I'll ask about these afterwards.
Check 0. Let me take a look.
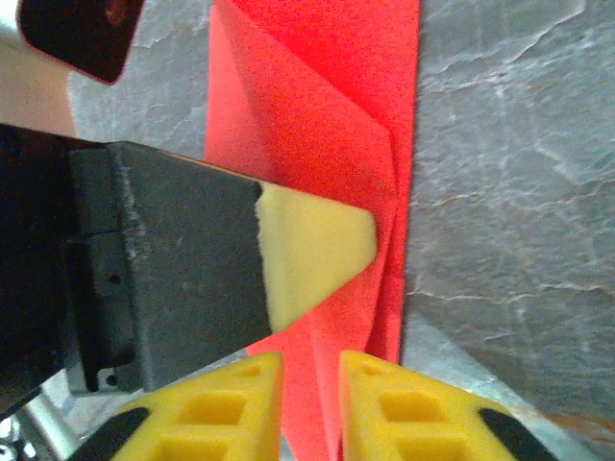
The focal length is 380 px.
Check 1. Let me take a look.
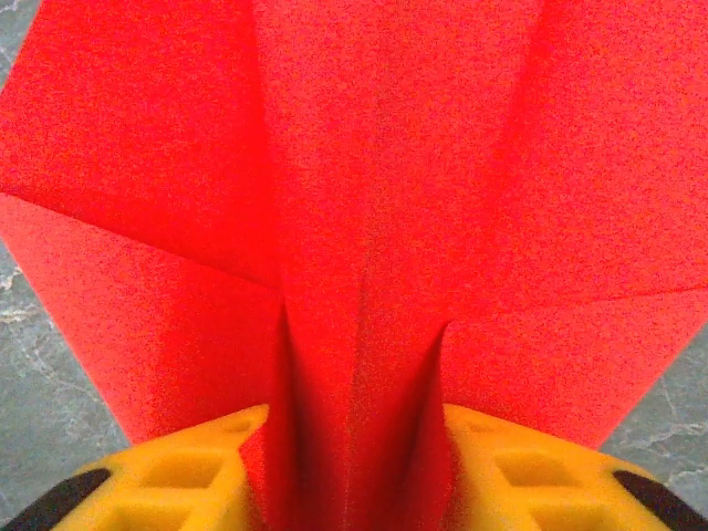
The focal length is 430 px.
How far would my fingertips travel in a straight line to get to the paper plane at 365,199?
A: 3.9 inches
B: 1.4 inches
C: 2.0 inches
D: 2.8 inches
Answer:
C: 2.0 inches
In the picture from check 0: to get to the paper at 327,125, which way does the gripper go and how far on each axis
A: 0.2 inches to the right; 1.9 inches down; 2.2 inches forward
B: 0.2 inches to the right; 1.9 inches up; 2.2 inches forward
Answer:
B: 0.2 inches to the right; 1.9 inches up; 2.2 inches forward
